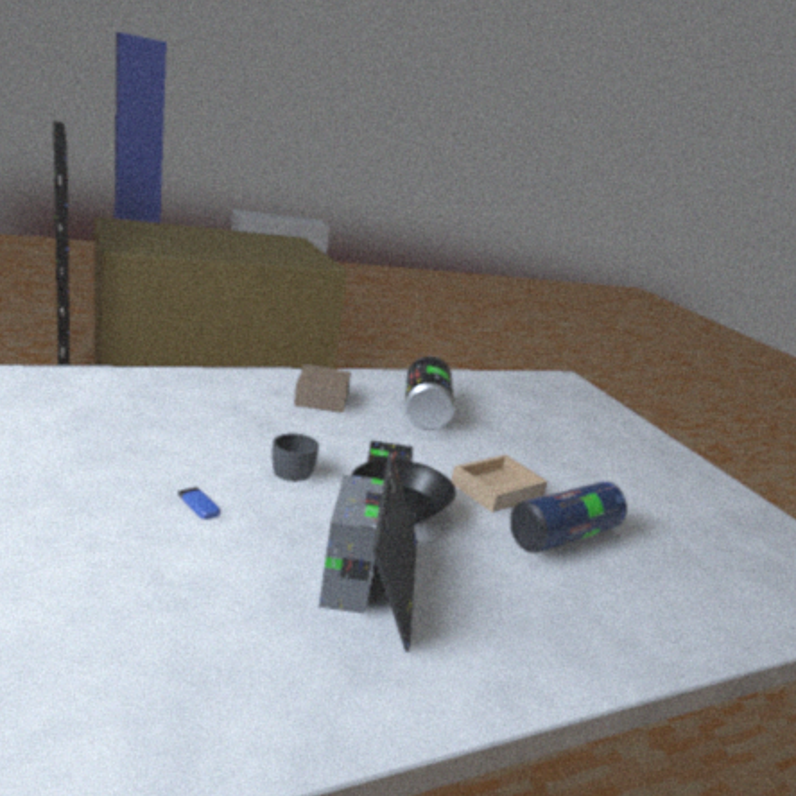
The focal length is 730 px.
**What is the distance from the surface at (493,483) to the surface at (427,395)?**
16.1 centimeters

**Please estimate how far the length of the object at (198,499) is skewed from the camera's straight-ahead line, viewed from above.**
44°

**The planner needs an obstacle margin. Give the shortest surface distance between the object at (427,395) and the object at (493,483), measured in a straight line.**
10.4 centimeters

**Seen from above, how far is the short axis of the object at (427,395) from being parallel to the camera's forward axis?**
88°

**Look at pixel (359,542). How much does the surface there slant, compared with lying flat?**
90°

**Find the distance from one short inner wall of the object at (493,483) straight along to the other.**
7.5 centimeters

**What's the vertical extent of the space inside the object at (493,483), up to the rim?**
1.7 centimeters

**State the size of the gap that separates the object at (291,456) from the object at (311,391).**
15.4 centimeters

